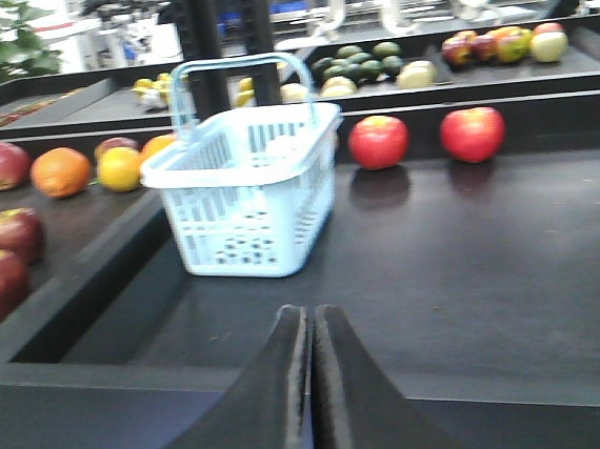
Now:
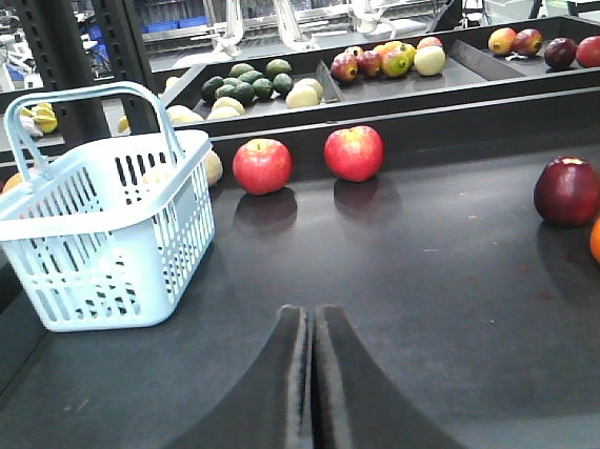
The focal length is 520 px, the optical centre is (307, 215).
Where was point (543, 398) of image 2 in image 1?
out of view
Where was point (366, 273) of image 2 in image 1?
[486, 248]
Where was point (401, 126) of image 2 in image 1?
[523, 109]
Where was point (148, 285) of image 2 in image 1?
[284, 240]
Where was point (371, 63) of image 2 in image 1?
[485, 47]
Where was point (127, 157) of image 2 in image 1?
[260, 126]
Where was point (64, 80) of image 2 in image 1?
[200, 53]
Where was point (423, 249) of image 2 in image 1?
[546, 230]
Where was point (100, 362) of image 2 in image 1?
[238, 303]
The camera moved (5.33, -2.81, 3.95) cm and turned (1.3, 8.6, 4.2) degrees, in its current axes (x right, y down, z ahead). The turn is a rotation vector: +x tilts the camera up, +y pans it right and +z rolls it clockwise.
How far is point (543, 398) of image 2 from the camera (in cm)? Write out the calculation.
Match in image 1: out of view, so can't triangulate
Depth by eye ≈ 42.7 cm
